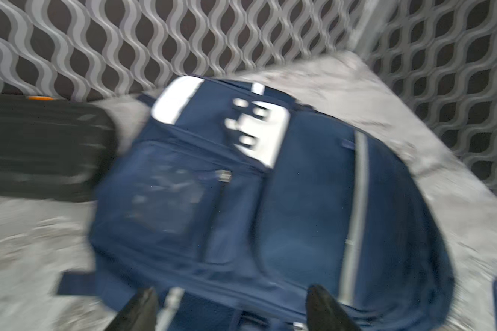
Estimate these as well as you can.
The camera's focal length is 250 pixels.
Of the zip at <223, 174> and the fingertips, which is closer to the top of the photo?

the zip at <223, 174>

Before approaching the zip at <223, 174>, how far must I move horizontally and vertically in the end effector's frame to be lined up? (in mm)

16 millimeters to the left / 70 millimeters down

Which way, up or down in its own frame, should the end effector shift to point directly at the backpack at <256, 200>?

down

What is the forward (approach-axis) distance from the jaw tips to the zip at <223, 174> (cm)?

22.1 centimeters

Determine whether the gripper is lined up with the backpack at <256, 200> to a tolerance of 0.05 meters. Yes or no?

no

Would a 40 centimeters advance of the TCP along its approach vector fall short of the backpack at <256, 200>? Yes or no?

no

